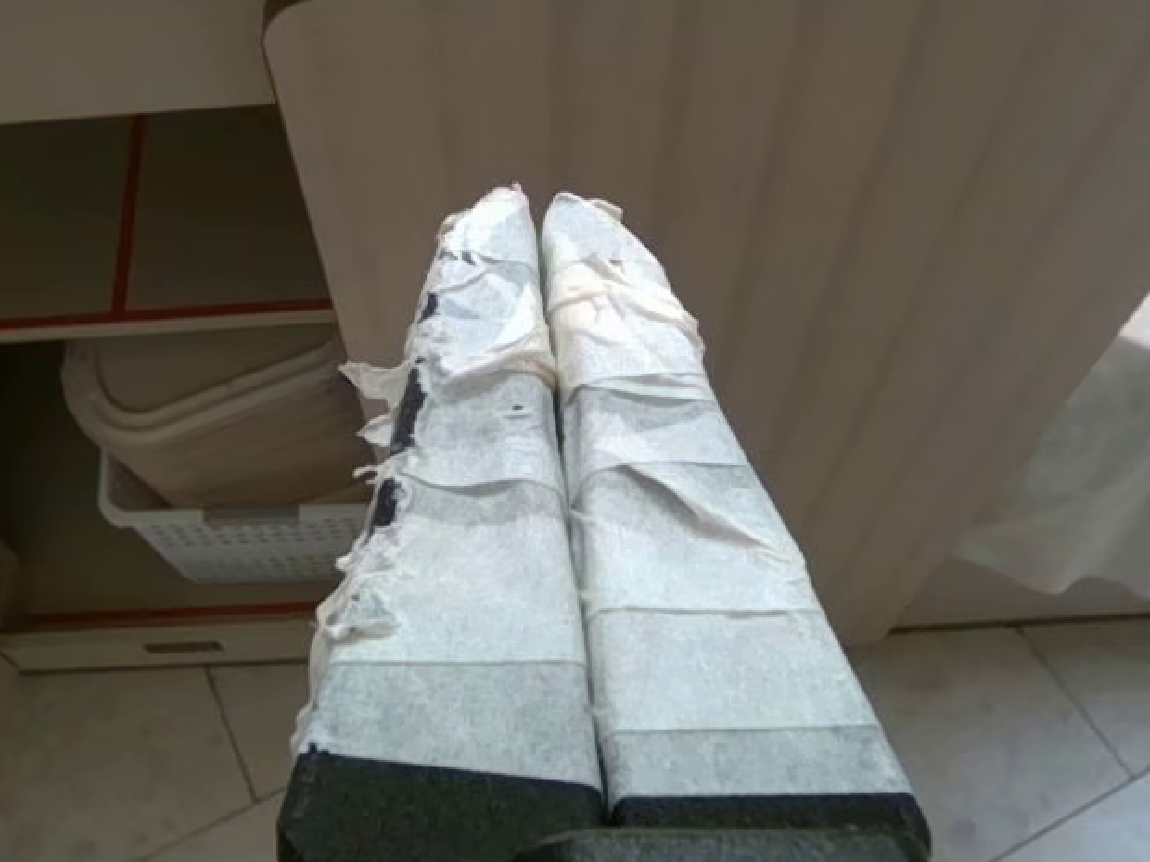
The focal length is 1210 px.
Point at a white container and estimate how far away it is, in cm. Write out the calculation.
Position in the image: (232, 432)
Endpoints: (81, 429), (361, 410)
Size in the image = sqrt((361 - 81)^2 + (429 - 410)^2) = 281 px
Actual size: about 20.9 cm
Depth = focal length * actual size / size in the image = 1210 * 20.9 / 281 = 90.0 cm
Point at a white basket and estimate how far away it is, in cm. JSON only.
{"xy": [249, 544], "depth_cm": 103.0}
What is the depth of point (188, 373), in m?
0.900
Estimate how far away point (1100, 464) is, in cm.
81.8
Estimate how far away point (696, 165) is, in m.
0.508
